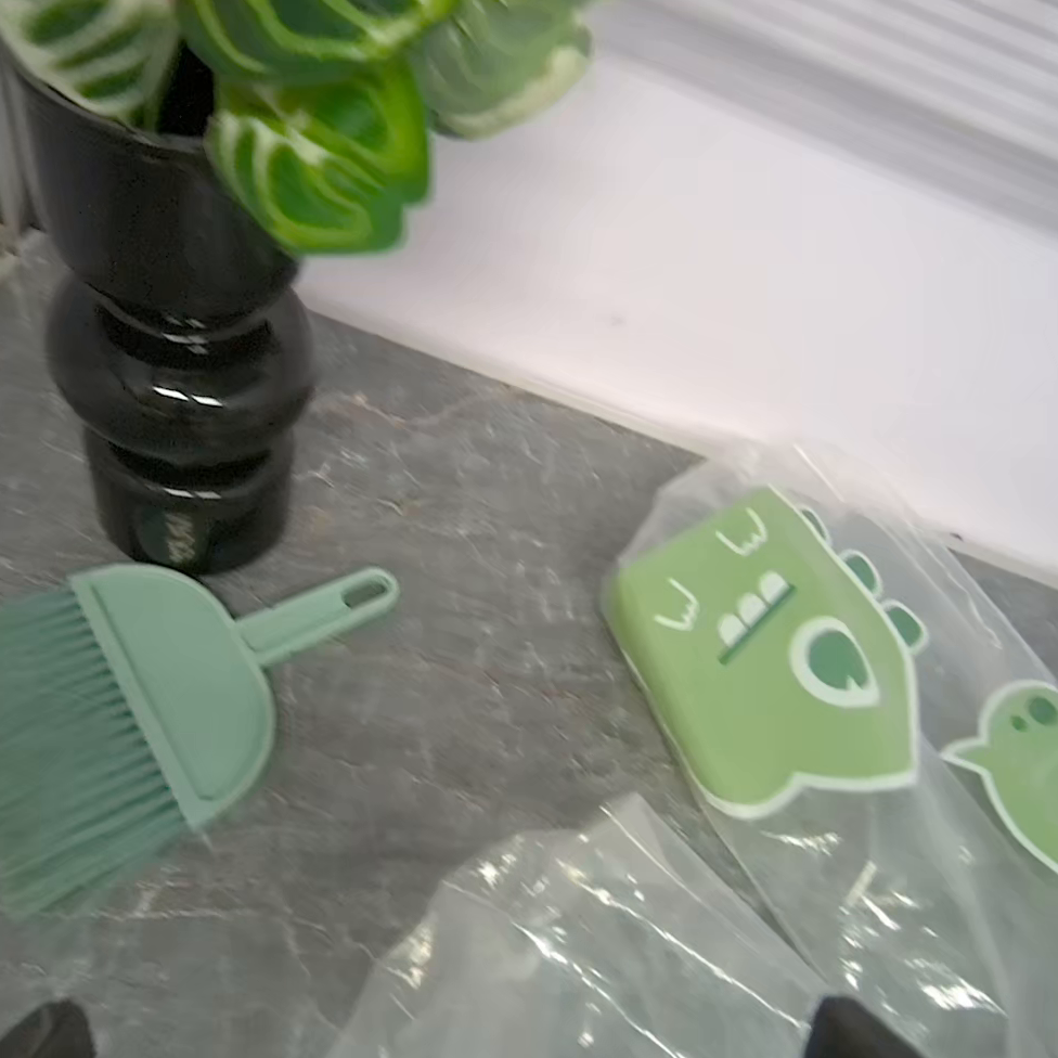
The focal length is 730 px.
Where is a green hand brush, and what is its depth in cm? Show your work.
Position in the image: (106, 707)
Edges: (139, 564), (220, 813)
Apparent size = sqrt((220 - 139)**2 + (813 - 564)**2) = 262 px
True size ~ 11.6 cm
Distance from the camera = focal length * true size / apparent size = 730 * 11.6 / 262 = 32.3 cm
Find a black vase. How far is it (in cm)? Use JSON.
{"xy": [178, 336], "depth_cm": 26.3}
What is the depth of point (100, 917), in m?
0.259
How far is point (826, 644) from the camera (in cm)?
33.7
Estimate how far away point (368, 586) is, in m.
0.364
